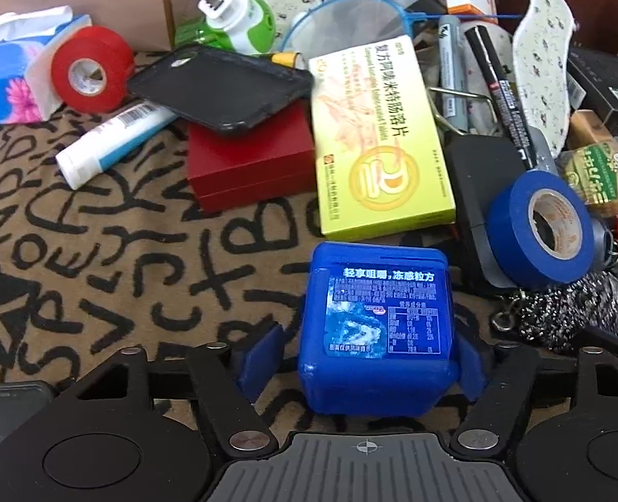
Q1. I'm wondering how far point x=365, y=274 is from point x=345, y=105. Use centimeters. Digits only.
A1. 11.8

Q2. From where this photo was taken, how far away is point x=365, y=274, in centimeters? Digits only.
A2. 13.2

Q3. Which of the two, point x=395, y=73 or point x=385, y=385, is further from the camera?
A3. point x=395, y=73

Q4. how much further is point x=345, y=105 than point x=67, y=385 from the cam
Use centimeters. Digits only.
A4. 4.7

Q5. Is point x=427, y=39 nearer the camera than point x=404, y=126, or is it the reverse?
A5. point x=404, y=126

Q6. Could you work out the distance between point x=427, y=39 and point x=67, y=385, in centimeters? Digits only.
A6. 30.9

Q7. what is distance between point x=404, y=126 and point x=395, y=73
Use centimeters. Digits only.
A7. 3.9

